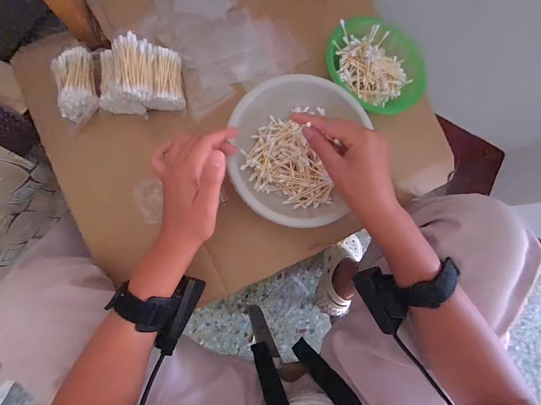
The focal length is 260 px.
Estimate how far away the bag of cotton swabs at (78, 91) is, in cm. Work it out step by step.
Edge pixels: (69, 48), (83, 124)
Physical size ≈ 10.4 cm
Apparent size = √((83 - 69)² + (124 - 48)²) = 77 px
Depth = focal length × physical size / apparent size = 260 × 10.4 / 77 = 35.1 cm
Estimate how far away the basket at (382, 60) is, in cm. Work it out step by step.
Edge pixels: (326, 65), (425, 66)
Physical size ≈ 15.1 cm
Apparent size = √((425 - 326)² + (66 - 65)²) = 99 px
Depth = focal length × physical size / apparent size = 260 × 15.1 / 99 = 39.7 cm
